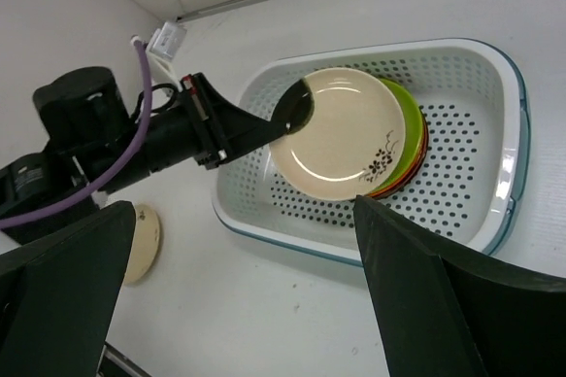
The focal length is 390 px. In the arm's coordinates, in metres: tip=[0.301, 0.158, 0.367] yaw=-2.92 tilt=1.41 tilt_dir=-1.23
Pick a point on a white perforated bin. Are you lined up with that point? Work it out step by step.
White perforated bin: pixel (465, 190)
Spot straight below the gripper: (454, 301)
Offset right in the image: about 0.040 m
Offset up in the image: about 0.108 m
Image right, in the arm's axes = (cos(yaw), sin(yaw)) = (cos(-2.92), sin(-2.92)) = (-0.976, -0.220)
Image up, in the arm's axes = (-sin(yaw), cos(yaw)) = (0.220, -0.976)
Move = offset right * image right + offset up * image up = 0.040 * (-0.976, -0.220) + 0.108 * (0.220, -0.976) = (-0.015, -0.114) m
New position = tip + move = (0.301, 0.158) + (-0.015, -0.114) = (0.286, 0.044) m
Length of the move = sqrt((-0.015)^2 + (-0.114)^2) = 0.115 m
Lined up (within 0.02 m)? 0.115 >= 0.02, so no
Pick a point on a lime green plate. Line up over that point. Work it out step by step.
Lime green plate: pixel (412, 111)
Spot straight below the gripper: (454, 301)
Offset right in the image: about 0.014 m, after correcting for the viewing angle (in raw pixels, the point is left of the landing spot)
Offset up in the image: about 0.196 m
Image right, in the arm's axes = (cos(yaw), sin(yaw)) = (cos(-2.92), sin(-2.92)) = (-0.976, -0.220)
Image up, in the arm's axes = (-sin(yaw), cos(yaw)) = (0.220, -0.976)
Move = offset right * image right + offset up * image up = 0.014 * (-0.976, -0.220) + 0.196 * (0.220, -0.976) = (0.029, -0.194) m
New position = tip + move = (0.301, 0.158) + (0.029, -0.194) = (0.330, -0.036) m
Length of the move = sqrt(0.029^2 + (-0.194)^2) = 0.196 m
Already lined up (within 0.02 m)? 0.196 >= 0.02, so no
